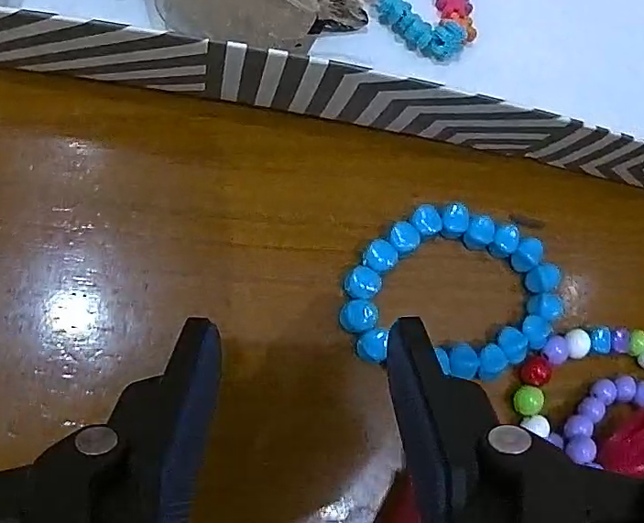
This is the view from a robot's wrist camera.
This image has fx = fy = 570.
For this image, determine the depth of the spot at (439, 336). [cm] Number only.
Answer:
16.5
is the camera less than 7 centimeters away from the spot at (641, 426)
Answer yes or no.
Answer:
no
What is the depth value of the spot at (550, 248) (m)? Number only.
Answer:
0.179
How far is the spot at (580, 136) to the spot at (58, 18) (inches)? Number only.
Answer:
5.9
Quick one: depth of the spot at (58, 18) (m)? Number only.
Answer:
0.118
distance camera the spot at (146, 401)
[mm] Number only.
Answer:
92
